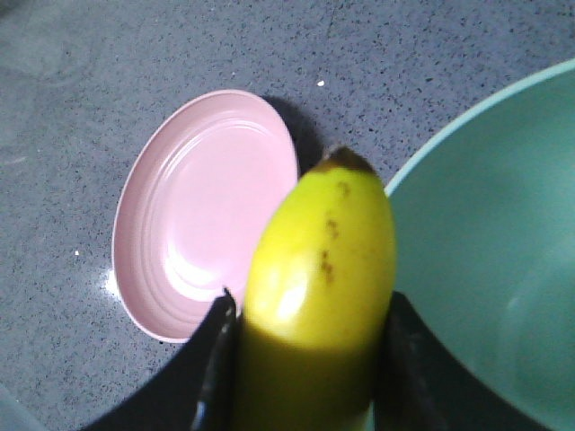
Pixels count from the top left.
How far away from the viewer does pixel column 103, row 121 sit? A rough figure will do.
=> From the viewpoint of this photo, pixel column 103, row 121 is 0.52 meters away.
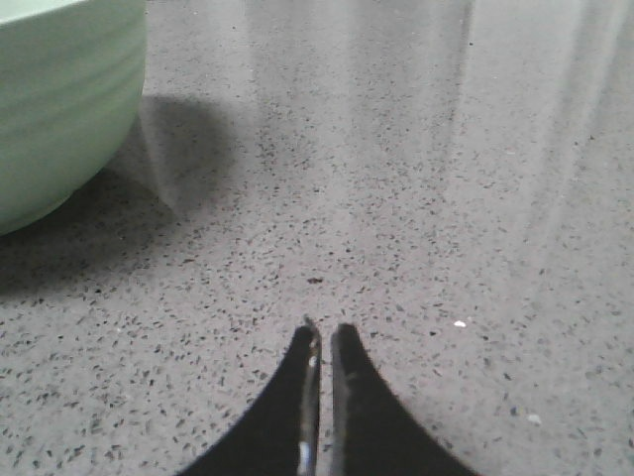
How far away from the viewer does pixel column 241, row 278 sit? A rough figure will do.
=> From the viewpoint of this photo, pixel column 241, row 278 is 0.20 meters away.
